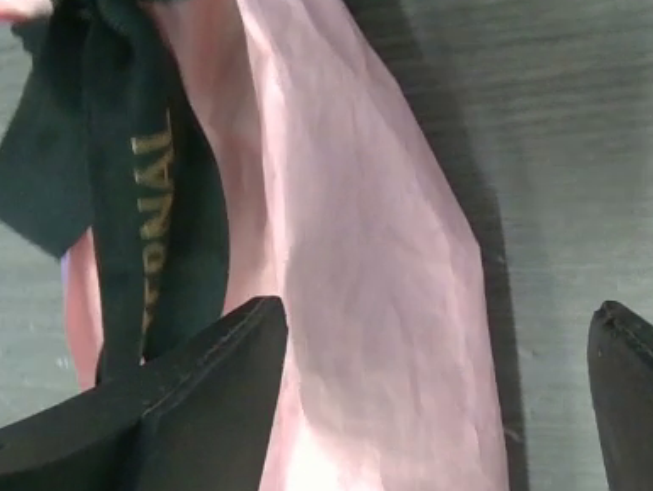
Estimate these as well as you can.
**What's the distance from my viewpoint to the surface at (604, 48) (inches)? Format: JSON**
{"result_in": 6.7}

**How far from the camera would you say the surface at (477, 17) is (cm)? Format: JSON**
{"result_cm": 18.1}

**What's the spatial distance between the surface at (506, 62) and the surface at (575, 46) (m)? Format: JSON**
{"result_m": 0.018}

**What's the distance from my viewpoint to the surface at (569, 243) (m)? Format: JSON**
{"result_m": 0.191}

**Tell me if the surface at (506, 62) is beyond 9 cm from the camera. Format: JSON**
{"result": true}

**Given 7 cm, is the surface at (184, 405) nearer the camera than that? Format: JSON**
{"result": false}

